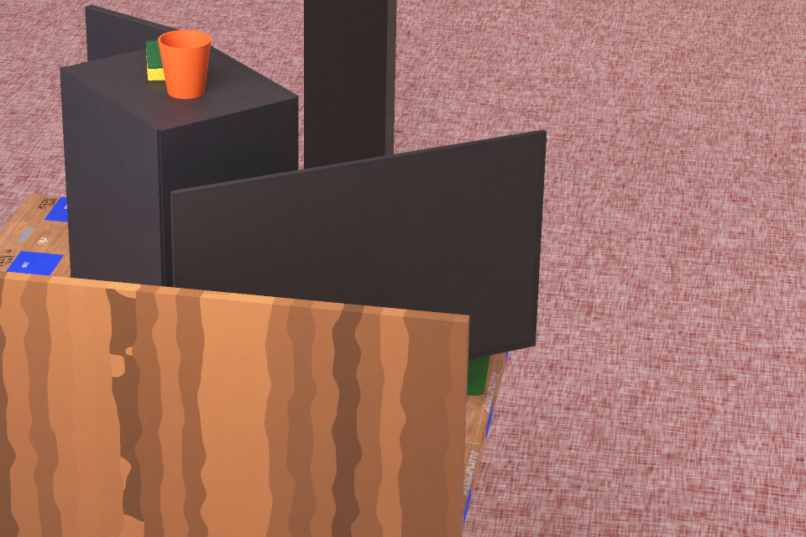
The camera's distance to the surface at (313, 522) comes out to 9.6 feet.
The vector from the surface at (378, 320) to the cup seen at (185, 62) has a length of 1.8 feet.
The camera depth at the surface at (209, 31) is 21.8 feet.
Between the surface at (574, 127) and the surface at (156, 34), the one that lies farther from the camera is the surface at (574, 127).
